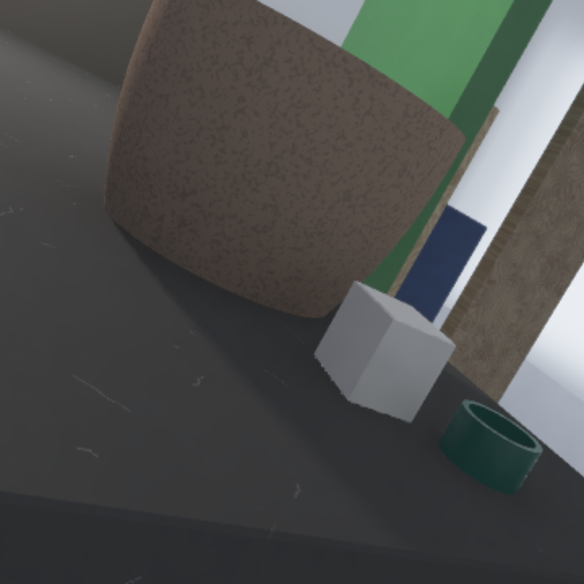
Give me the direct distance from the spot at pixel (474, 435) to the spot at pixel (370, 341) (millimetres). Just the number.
74

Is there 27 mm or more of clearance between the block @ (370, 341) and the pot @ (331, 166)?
Yes

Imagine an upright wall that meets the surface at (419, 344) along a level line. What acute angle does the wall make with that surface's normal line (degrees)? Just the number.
90

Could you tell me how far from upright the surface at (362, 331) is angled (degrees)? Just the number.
0

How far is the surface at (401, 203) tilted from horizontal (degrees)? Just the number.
84

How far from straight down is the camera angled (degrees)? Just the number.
79

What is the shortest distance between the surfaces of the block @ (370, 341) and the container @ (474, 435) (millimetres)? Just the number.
19

